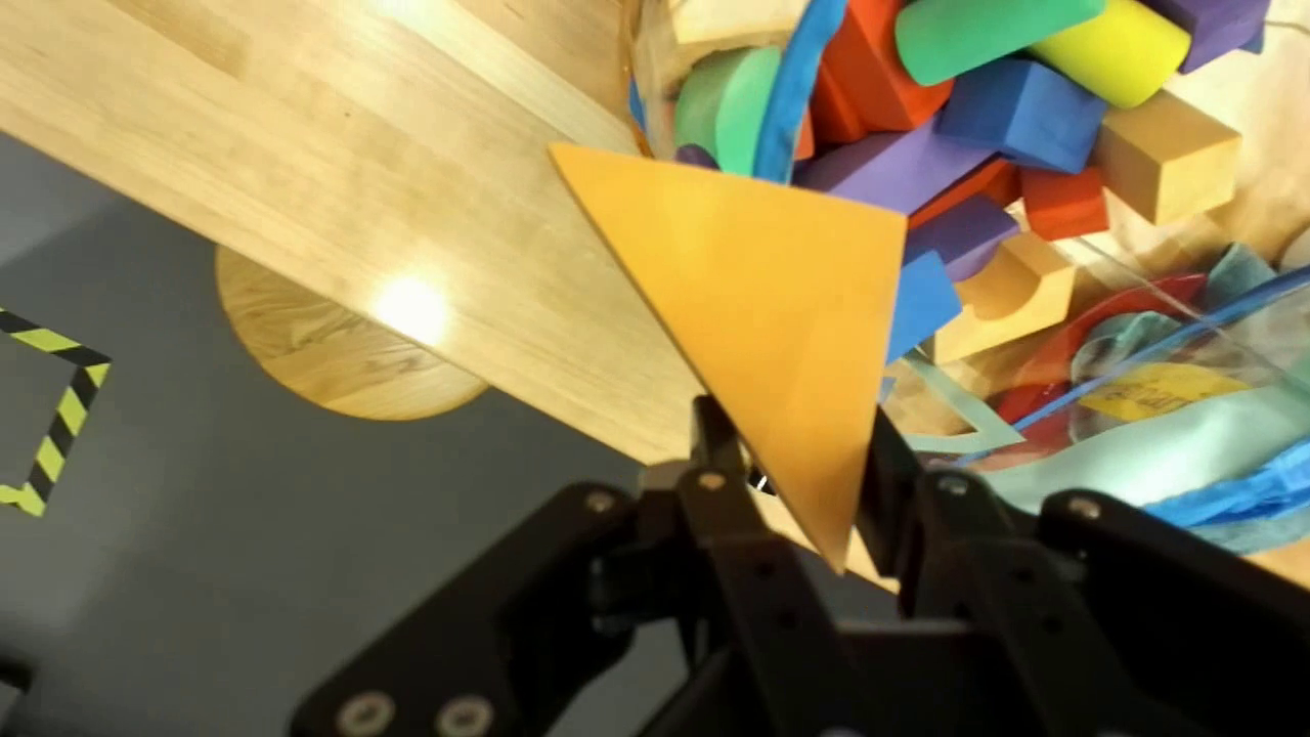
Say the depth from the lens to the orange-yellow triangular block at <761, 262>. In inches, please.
5.3
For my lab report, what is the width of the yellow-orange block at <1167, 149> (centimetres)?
6.7
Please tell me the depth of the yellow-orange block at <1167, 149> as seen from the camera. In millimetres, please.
343
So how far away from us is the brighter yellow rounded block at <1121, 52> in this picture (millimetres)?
329
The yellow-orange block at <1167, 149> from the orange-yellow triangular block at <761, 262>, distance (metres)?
0.310
